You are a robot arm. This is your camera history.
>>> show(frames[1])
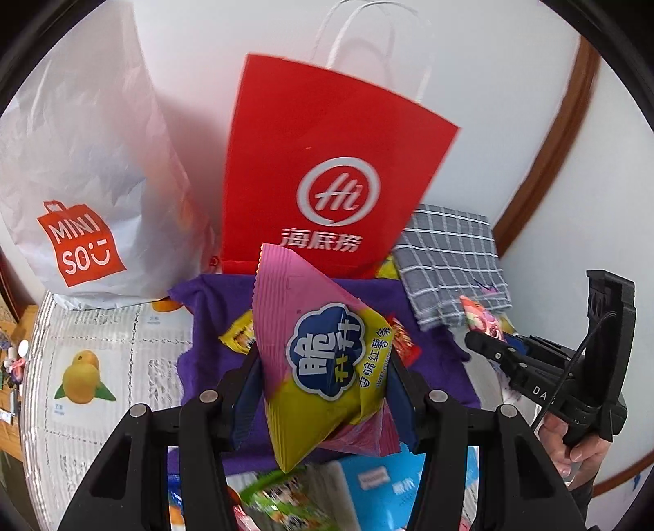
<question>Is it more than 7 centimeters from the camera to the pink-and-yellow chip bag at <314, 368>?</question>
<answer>Yes.</answer>
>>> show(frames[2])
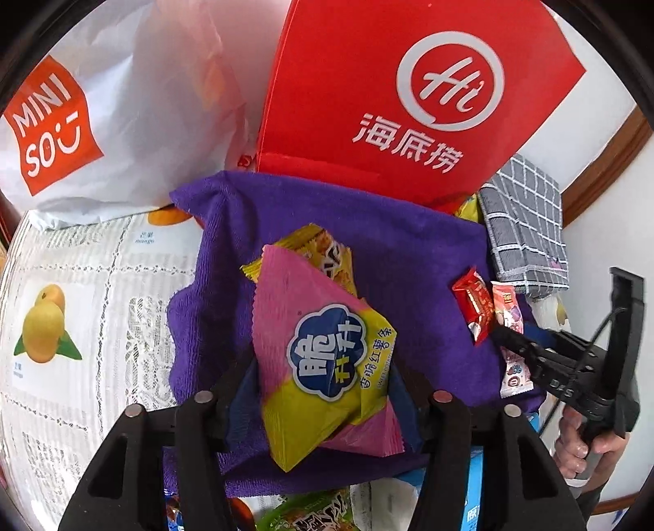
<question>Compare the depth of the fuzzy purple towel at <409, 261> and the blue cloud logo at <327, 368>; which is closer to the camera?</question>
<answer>blue cloud logo</answer>
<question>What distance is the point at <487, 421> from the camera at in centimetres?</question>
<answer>6.0</answer>
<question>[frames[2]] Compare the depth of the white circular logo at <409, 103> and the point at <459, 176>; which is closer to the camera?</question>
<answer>white circular logo at <409, 103></answer>
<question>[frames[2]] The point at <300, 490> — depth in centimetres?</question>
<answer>9.6</answer>
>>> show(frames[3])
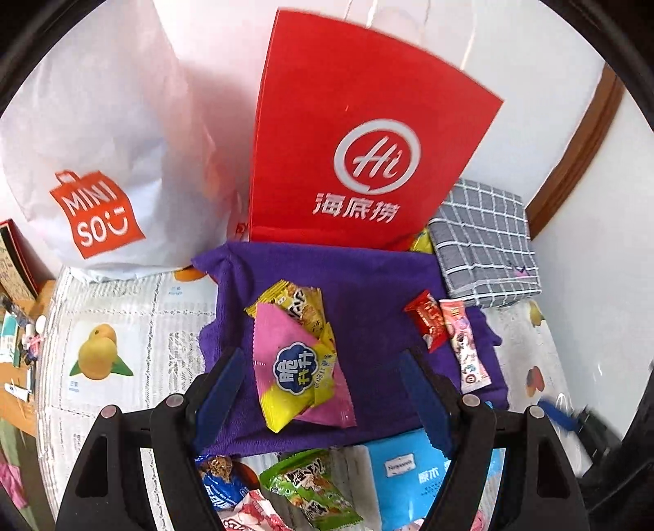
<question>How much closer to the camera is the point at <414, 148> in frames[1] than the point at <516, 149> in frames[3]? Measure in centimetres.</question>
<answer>12.6</answer>
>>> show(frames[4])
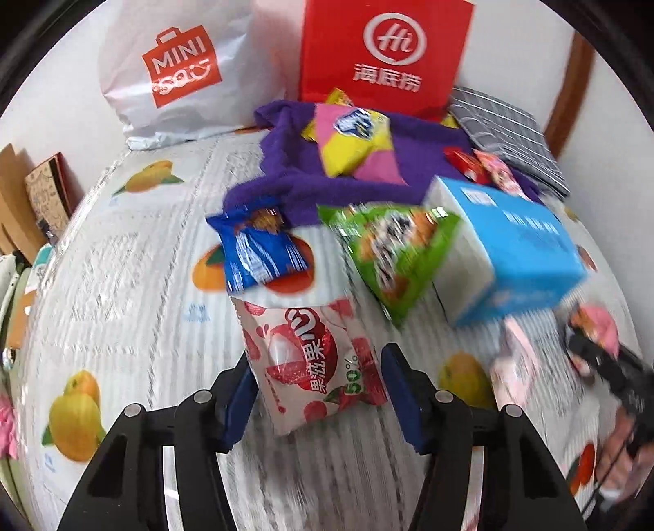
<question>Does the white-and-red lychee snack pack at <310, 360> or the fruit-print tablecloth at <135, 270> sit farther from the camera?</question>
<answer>fruit-print tablecloth</answer>
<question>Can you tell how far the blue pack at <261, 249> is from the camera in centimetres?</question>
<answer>14.9</answer>
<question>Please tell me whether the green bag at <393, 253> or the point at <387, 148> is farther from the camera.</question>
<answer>point at <387, 148></answer>
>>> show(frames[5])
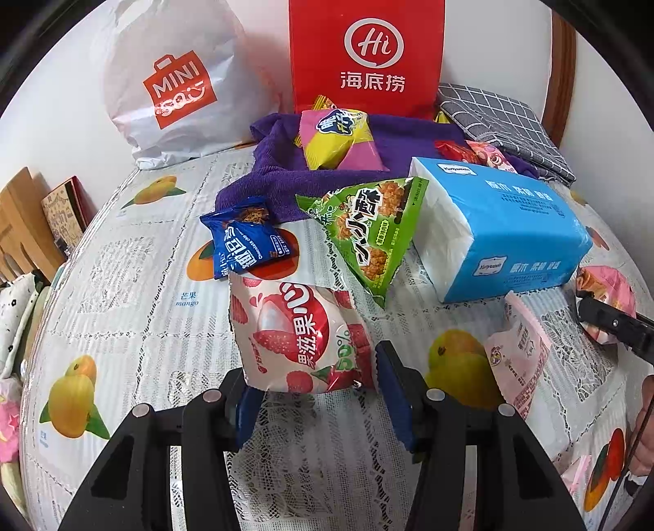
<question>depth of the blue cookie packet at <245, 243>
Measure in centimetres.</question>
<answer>15.5</answer>
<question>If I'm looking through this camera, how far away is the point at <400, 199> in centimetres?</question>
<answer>12.2</answer>
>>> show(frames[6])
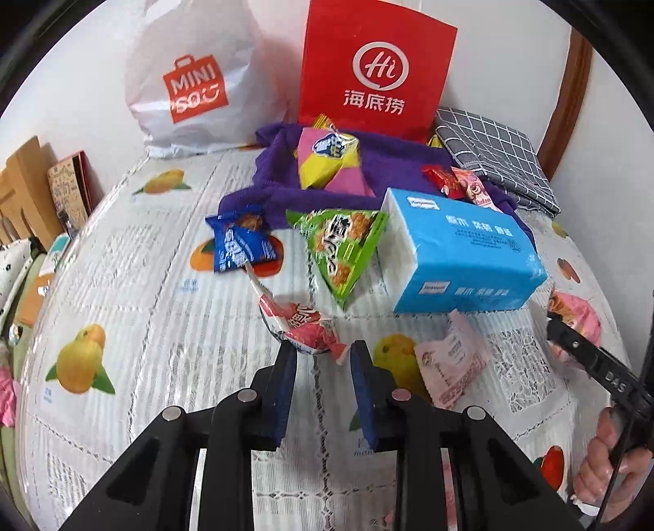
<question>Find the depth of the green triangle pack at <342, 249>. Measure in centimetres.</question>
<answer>17.4</answer>
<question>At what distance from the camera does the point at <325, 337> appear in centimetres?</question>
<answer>14.5</answer>
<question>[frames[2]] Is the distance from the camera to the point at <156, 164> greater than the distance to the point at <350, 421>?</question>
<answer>Yes.</answer>
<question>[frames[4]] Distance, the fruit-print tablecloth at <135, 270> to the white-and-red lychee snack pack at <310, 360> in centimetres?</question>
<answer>14.7</answer>
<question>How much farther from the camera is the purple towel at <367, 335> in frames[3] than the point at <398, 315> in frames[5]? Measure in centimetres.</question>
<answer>13.7</answer>
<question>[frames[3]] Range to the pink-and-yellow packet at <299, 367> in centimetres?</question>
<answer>18.0</answer>
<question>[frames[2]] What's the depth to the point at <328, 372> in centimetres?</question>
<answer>9.6</answer>
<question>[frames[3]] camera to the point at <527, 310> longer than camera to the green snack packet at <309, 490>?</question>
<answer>Yes.</answer>
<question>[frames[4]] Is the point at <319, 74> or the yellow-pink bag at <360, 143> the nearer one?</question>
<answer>yellow-pink bag at <360, 143></answer>
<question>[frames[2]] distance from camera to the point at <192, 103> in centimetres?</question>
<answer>11.0</answer>
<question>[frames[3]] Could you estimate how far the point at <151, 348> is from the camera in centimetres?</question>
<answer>20.7</answer>
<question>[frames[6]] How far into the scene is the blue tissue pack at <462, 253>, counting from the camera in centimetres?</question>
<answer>15.5</answer>
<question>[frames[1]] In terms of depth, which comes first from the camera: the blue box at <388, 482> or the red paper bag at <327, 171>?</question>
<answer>blue box</answer>
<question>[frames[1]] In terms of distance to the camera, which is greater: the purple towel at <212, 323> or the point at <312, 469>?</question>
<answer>purple towel at <212, 323></answer>
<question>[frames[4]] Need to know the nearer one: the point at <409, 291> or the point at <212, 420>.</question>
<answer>point at <212, 420></answer>
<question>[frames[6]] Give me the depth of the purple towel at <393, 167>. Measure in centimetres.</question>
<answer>33.6</answer>
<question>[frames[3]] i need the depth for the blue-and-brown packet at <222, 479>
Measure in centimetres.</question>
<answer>14.8</answer>
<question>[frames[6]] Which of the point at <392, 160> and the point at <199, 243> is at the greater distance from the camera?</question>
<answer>point at <392, 160></answer>
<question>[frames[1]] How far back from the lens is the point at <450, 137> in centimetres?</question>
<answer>21.4</answer>
